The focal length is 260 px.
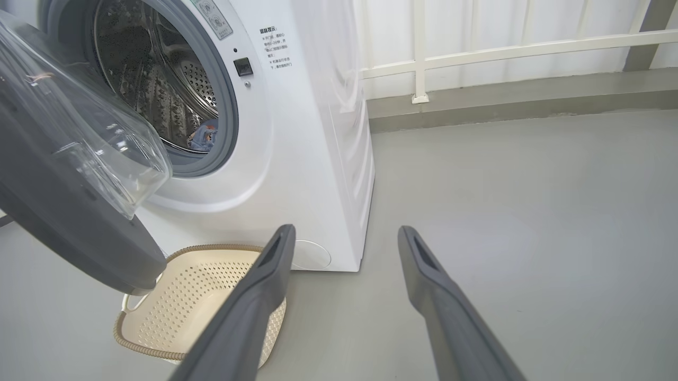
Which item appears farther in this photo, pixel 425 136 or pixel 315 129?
pixel 425 136

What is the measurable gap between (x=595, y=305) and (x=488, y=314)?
154 mm

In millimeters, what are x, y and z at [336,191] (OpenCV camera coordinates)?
(-5, 7, 416)

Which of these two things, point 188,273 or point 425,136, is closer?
point 188,273

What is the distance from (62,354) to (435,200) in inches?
37.26

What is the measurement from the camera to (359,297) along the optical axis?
1.613 feet

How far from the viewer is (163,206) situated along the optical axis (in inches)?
21.27

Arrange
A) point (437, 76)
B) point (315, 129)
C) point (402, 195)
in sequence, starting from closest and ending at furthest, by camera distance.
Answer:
1. point (315, 129)
2. point (402, 195)
3. point (437, 76)

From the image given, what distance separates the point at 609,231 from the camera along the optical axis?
463mm

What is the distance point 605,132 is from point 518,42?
0.385 m

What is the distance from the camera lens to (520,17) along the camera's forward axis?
80.0cm

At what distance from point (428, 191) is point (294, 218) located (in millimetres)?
382

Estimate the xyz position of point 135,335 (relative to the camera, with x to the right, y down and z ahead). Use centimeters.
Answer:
(-37.7, 27.6, 46.3)

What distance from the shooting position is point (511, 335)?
0.374 meters

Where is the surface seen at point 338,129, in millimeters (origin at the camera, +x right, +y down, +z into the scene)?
(-2, -93, 419)

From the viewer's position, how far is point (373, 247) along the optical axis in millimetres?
583

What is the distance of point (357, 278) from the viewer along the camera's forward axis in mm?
528

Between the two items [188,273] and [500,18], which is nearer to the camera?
[188,273]

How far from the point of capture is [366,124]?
635 mm

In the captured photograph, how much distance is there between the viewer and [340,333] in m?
0.446

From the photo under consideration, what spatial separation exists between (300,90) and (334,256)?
32.2 centimetres

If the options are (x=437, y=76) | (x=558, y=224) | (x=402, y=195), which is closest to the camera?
(x=558, y=224)

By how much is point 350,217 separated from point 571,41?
94.4 cm
